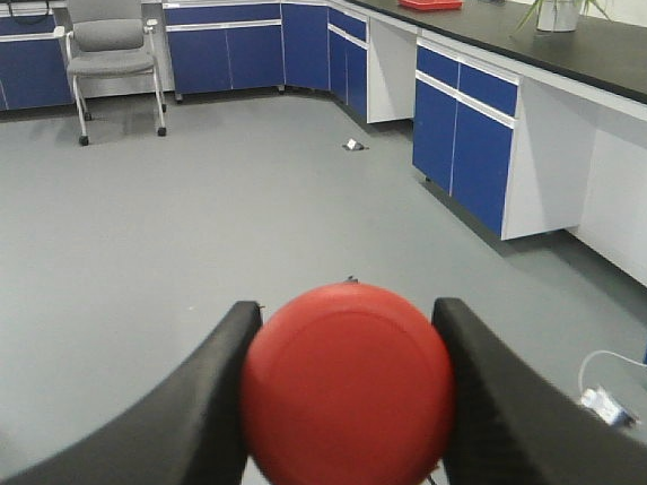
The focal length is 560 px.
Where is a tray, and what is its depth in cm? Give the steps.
Location: (425, 2)
Edges: (399, 3), (461, 3)
Apparent span = 461 - 399 = 62 px
Physical span ≈ 31.1 cm
Depth = focal length × physical span / apparent span = 560 × 31.1 / 62 = 280.9 cm
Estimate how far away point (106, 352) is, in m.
1.632
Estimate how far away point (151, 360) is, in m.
1.598
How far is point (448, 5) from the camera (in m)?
2.699
